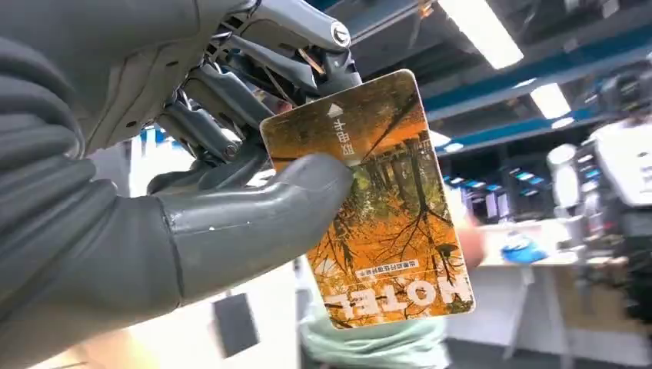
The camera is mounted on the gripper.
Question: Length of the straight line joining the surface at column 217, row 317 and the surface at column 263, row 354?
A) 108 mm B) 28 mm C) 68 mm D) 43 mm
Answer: A)

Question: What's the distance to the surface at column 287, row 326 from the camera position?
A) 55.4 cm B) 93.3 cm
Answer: A)

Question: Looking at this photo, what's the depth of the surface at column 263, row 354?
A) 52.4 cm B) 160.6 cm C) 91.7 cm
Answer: A)

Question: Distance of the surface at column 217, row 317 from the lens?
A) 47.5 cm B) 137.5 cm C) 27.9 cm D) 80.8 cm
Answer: A)

